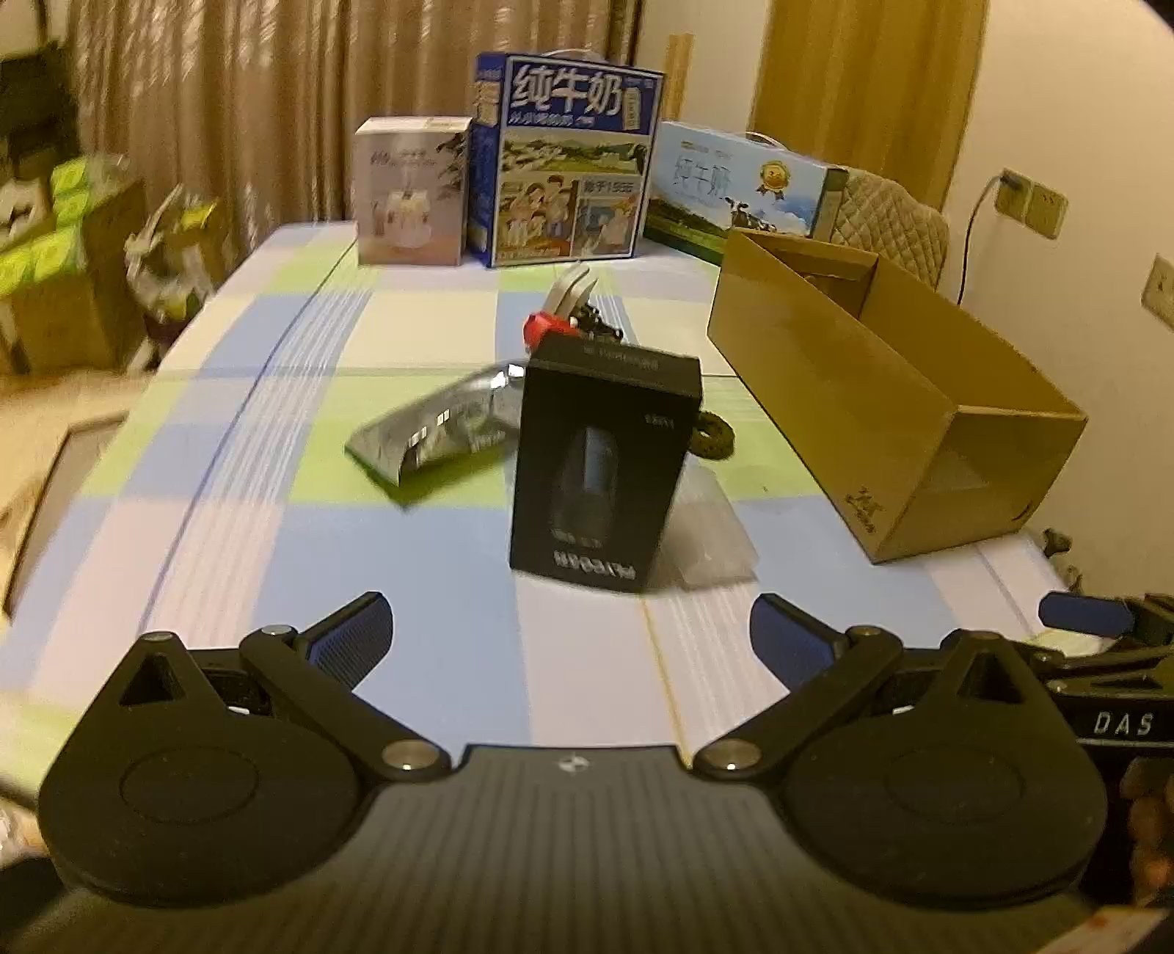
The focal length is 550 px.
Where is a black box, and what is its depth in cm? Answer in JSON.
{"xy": [609, 415], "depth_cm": 24.8}
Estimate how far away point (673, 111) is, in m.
1.045
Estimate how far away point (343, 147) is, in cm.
132.7
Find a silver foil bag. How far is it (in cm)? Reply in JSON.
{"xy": [470, 415], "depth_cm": 36.5}
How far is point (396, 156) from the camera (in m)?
0.552
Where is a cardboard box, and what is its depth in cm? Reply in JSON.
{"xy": [935, 439], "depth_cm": 27.9}
